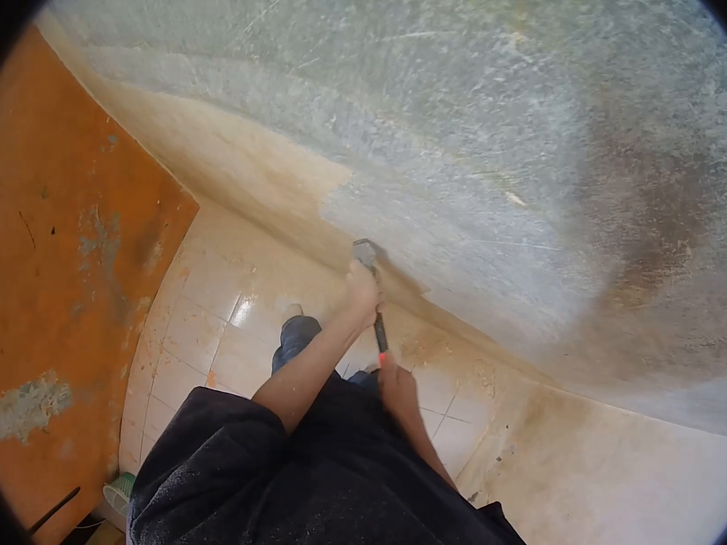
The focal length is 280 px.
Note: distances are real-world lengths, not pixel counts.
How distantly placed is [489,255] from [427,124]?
18.0 cm

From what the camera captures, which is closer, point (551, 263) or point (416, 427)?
point (551, 263)

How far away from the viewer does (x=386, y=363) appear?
1.565ft

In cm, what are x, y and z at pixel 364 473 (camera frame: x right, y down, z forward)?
(-0.1, 20.2, 22.9)

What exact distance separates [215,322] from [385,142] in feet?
4.459

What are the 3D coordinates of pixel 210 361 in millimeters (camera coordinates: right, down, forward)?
(-776, 438, 1204)

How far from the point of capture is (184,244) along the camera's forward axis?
1257mm

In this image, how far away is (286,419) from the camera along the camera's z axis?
1.101 feet

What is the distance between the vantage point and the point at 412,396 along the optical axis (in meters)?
0.466

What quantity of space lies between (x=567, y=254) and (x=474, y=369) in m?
1.445

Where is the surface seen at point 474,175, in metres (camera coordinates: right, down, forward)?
(0.076, -0.068, 0.175)

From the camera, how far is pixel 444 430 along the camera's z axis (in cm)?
137.6

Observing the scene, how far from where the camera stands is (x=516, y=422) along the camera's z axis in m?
1.296

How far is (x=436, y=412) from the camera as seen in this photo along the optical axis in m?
1.392

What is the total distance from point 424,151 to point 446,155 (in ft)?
0.054

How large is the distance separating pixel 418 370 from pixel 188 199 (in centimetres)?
145.6

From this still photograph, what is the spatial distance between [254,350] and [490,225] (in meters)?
1.325

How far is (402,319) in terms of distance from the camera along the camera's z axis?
142.9 cm

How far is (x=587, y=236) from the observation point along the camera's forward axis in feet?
0.486
